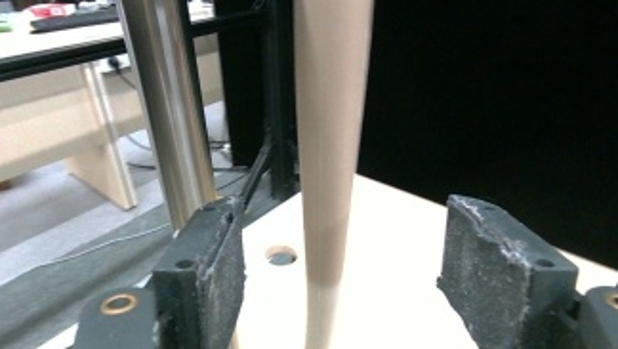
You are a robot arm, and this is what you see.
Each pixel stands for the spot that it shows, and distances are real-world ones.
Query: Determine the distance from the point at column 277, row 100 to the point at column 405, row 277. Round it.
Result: 1.1 metres
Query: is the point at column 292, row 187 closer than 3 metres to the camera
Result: Yes
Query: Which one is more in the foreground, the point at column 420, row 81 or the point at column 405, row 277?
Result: The point at column 405, row 277
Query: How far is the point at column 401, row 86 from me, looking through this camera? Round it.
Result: 1.3 metres
